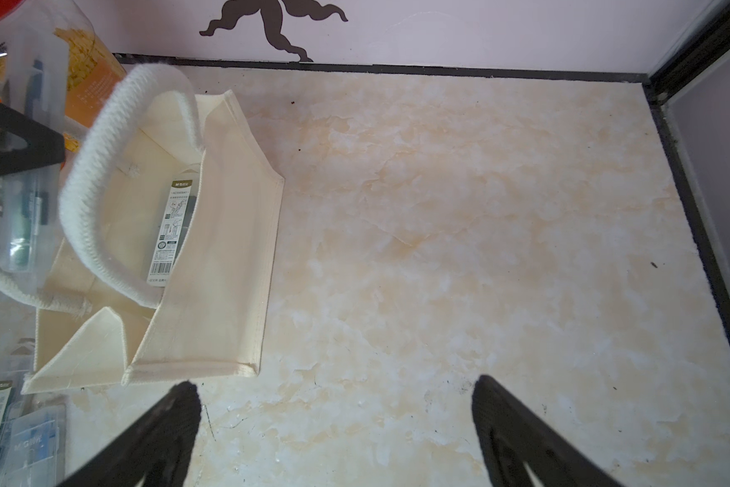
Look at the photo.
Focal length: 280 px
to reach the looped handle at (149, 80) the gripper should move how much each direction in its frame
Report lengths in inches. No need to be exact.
Left: 3 in, up: 4 in and forward: 3 in.
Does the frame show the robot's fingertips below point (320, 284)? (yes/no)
Yes.
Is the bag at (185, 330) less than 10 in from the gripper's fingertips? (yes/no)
Yes.
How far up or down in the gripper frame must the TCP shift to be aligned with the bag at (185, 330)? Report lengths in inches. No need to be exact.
Down: 3 in.
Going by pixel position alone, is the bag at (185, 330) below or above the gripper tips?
Above.
